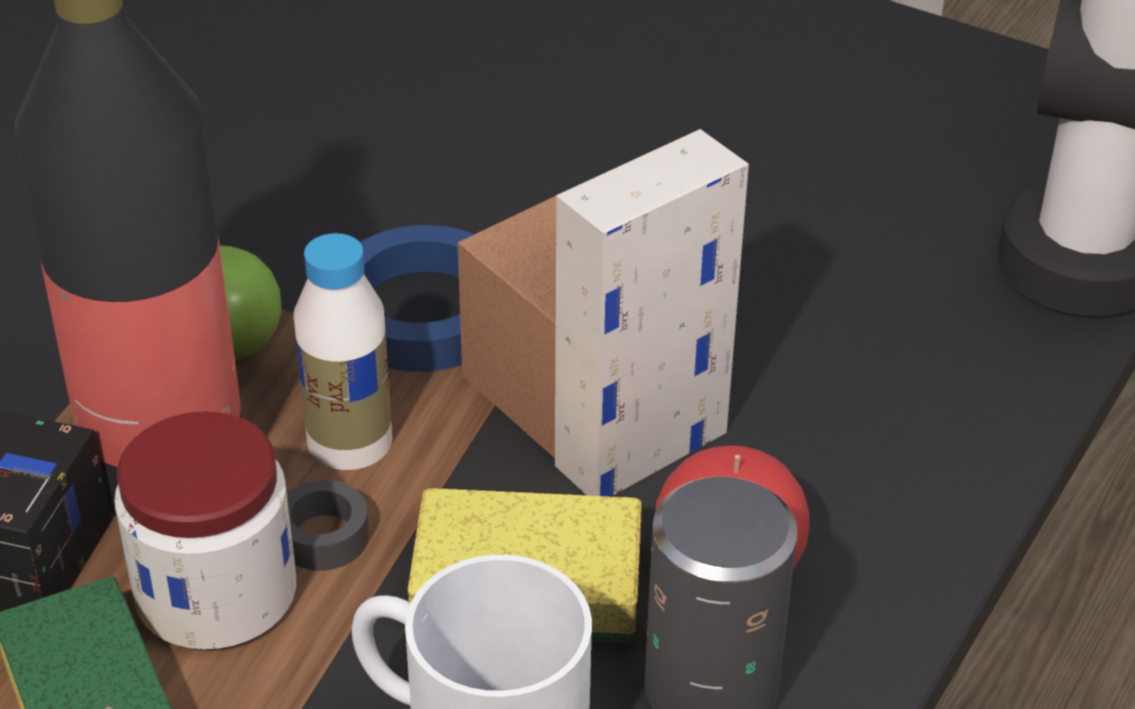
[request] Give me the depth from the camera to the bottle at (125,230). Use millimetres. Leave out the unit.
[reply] 978
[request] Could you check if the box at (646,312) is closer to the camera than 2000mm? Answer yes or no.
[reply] yes
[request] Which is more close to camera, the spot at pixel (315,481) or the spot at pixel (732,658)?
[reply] spot at pixel (732,658)
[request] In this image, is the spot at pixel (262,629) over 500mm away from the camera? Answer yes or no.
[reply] yes
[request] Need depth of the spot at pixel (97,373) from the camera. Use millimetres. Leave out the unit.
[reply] 1041
